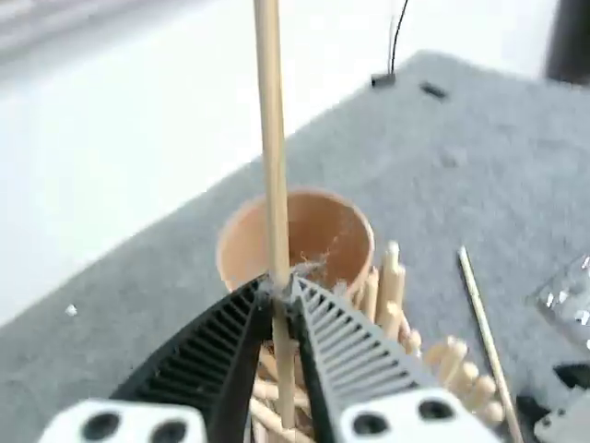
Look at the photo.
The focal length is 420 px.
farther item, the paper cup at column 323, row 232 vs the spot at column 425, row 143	The spot at column 425, row 143.
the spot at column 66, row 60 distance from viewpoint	36.4 centimeters.
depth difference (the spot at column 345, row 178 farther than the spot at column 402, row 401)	41.8 centimeters.
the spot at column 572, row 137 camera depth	47.7 centimeters.
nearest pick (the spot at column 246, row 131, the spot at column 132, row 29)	The spot at column 132, row 29.
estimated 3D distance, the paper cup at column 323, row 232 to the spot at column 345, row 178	26.3 centimeters.
